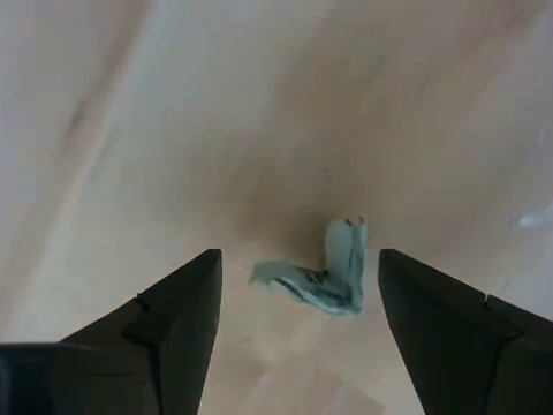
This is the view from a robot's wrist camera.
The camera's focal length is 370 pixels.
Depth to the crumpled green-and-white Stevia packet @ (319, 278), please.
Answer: Roughly 11.0cm.
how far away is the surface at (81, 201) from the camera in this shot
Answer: Roughly 12.4cm.
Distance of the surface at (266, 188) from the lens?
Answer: Roughly 11.5cm.
